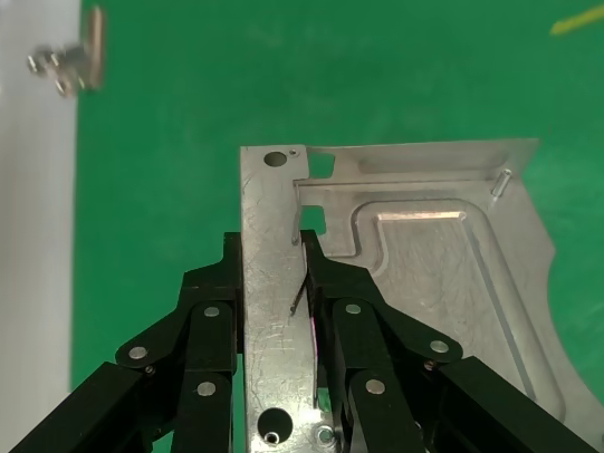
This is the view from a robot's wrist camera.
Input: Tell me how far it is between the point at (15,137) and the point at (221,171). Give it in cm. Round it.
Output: 33 cm
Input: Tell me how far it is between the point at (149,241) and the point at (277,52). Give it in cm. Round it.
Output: 14 cm
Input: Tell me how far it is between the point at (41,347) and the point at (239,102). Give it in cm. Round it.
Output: 28 cm
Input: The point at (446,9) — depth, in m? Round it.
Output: 0.30 m
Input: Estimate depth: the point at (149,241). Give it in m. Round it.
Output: 0.28 m
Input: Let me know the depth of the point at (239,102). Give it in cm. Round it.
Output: 30 cm
